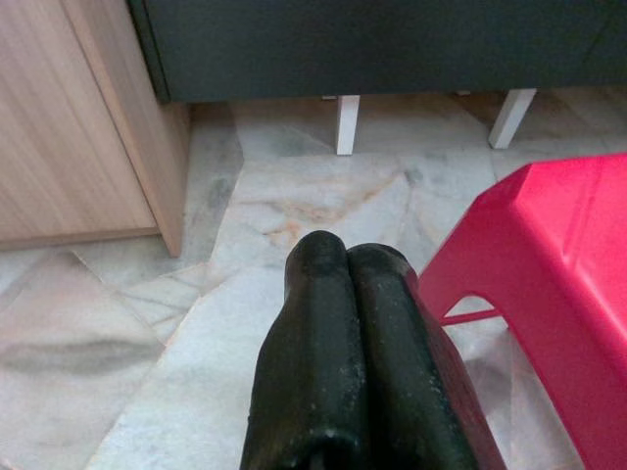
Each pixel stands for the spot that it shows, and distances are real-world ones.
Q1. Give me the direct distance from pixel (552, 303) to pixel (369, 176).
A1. 71.0 cm

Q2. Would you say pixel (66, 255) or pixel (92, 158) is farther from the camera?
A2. pixel (66, 255)

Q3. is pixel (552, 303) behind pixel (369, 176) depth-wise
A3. no

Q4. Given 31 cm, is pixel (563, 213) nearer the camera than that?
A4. yes

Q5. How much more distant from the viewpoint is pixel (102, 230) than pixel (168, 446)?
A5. 10.9 cm

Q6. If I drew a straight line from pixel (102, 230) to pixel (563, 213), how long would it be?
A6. 65.7 cm

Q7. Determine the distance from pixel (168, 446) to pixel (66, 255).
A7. 40.8 cm

